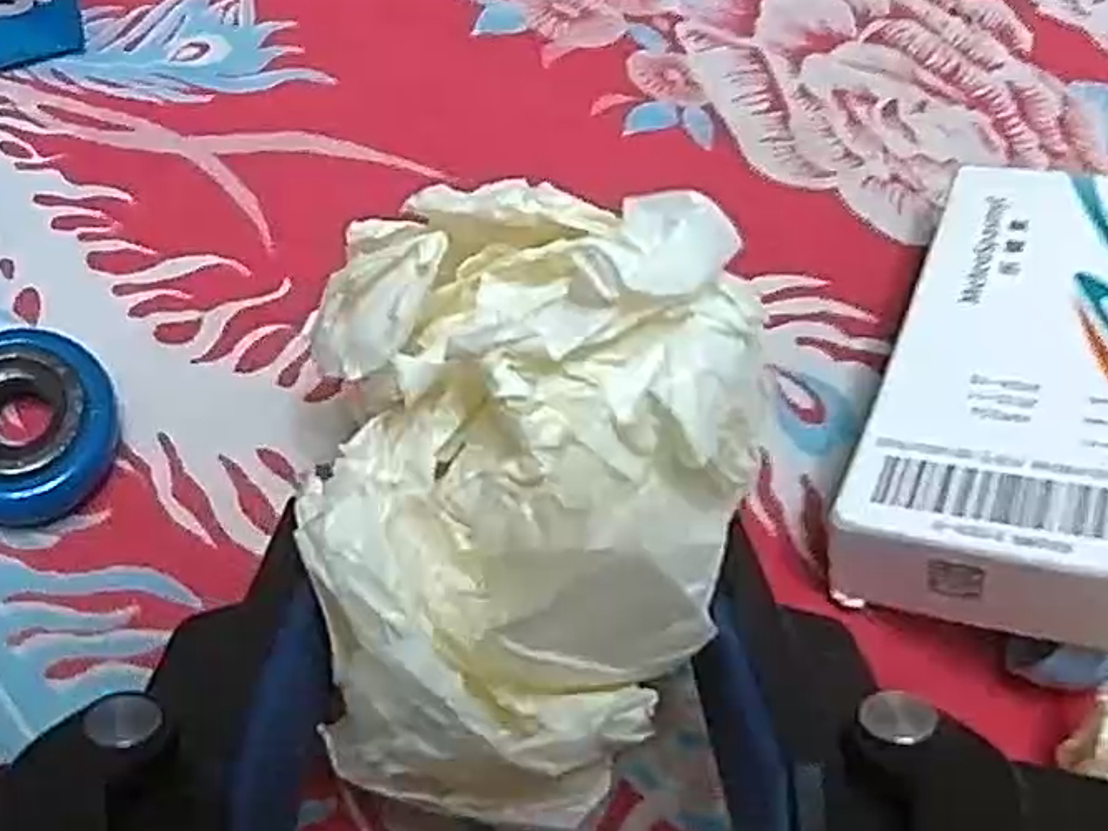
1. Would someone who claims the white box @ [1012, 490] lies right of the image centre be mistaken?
No
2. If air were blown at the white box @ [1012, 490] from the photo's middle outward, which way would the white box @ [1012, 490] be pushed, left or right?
Right
